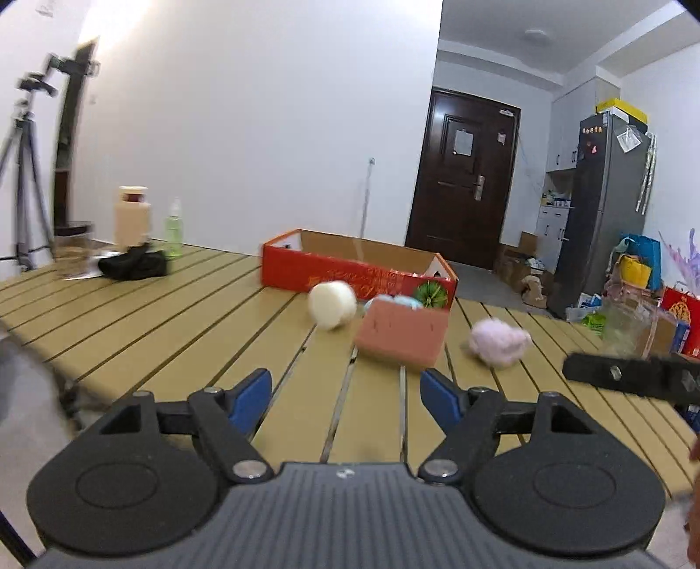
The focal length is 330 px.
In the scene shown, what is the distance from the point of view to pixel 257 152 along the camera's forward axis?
1724 mm

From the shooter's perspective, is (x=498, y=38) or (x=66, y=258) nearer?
(x=66, y=258)

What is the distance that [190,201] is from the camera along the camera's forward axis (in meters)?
1.89

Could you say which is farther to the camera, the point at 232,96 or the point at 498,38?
the point at 498,38

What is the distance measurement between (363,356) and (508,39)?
3.94 m

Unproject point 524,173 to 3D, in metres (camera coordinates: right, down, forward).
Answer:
(2.216, -1.488, 3.435)

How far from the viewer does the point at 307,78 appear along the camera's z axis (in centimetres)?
154.8

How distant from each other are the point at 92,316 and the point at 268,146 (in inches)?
64.01

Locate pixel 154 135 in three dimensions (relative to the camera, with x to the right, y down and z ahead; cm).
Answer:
(-134.2, -110.4, 180.5)

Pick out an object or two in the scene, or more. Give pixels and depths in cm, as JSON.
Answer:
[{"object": "sponge", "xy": [400, 337], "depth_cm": 35.9}, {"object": "pink fluff", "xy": [499, 344], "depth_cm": 37.8}, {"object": "worktop", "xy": [175, 315], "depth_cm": 39.3}]

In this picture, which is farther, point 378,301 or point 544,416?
point 378,301

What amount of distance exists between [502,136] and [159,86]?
3681 mm

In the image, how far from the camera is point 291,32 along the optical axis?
4.815 ft

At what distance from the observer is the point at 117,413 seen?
0.07 m

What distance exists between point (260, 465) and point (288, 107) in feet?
6.32

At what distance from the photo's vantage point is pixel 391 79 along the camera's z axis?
1481mm

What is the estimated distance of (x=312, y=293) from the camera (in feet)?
1.44

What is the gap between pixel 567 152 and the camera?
274.5cm
